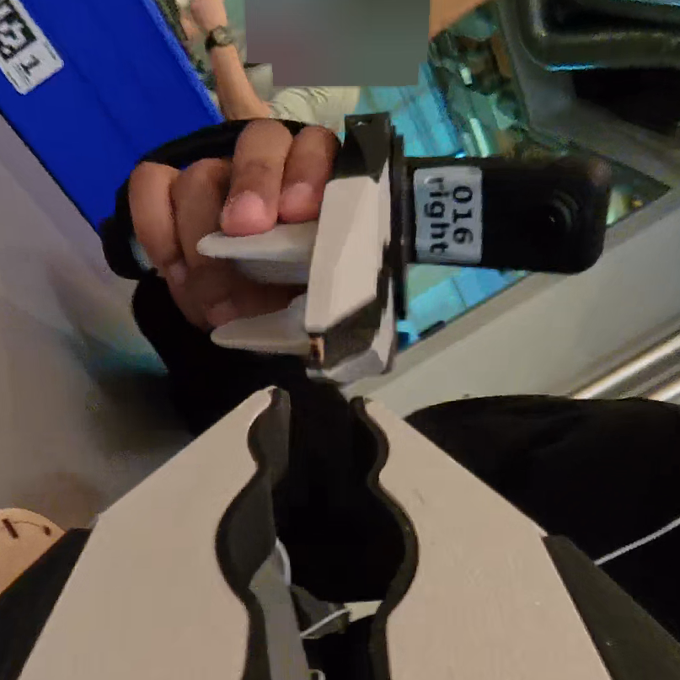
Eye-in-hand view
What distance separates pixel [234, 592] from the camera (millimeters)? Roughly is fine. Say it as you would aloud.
Eighty millimetres.
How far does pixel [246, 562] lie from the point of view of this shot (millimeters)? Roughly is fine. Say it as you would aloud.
Ninety-six millimetres.
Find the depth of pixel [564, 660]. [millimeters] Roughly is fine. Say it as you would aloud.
Seventy-one millimetres.
